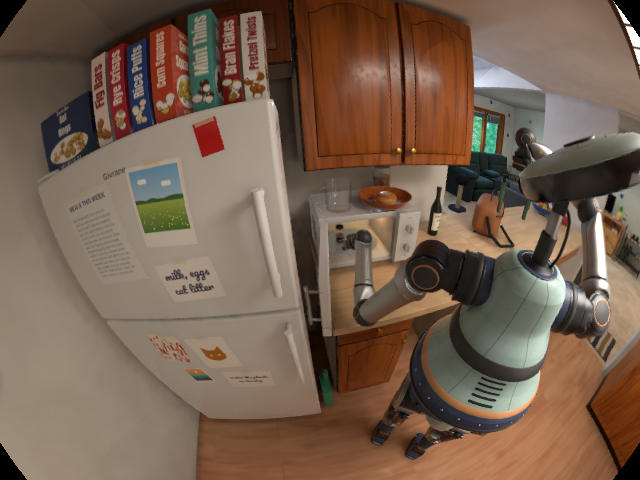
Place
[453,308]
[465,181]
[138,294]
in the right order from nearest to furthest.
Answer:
[138,294], [453,308], [465,181]

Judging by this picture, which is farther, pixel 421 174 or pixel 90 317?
pixel 421 174

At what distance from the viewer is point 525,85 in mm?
1318

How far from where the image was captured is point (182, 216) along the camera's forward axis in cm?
43.5

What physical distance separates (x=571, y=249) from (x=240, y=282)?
85.06 inches

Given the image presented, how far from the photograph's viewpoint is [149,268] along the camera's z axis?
48.1cm

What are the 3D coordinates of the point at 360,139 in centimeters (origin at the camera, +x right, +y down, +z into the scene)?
(15.5, -38.4, 80.4)

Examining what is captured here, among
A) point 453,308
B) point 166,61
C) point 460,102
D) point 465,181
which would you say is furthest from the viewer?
point 465,181

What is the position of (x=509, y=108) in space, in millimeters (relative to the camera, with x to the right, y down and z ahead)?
(5255, -3646, 4010)

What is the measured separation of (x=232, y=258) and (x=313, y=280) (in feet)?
3.505

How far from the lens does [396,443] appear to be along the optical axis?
0.943 meters

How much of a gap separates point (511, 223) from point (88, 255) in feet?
7.801

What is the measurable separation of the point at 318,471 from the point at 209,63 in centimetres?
183.2

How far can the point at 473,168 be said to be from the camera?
409.5 centimetres

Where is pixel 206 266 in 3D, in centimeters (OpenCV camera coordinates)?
(-27.6, 6.4, 50.6)

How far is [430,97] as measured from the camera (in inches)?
29.18

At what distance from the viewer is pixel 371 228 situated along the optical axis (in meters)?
1.281

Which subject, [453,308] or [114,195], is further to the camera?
[453,308]

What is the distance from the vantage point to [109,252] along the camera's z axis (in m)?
0.433

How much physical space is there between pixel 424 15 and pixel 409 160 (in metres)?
0.688

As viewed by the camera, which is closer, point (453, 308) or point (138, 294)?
point (138, 294)

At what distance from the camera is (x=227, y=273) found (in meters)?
0.527

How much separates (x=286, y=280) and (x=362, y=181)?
34.09 inches
